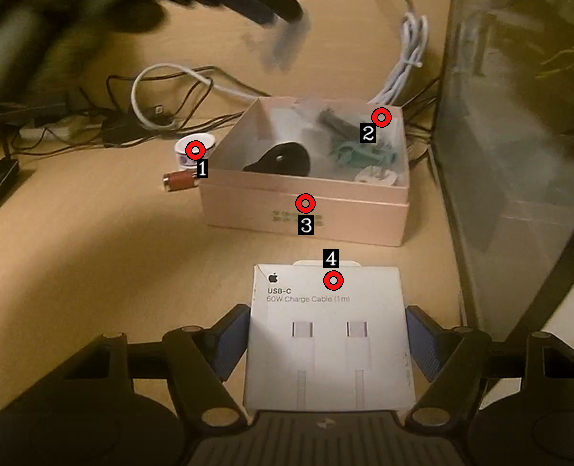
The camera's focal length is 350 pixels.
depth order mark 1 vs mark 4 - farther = mark 1
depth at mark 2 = 454 millimeters
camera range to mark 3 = 329 millimeters
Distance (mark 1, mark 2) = 247 millimeters
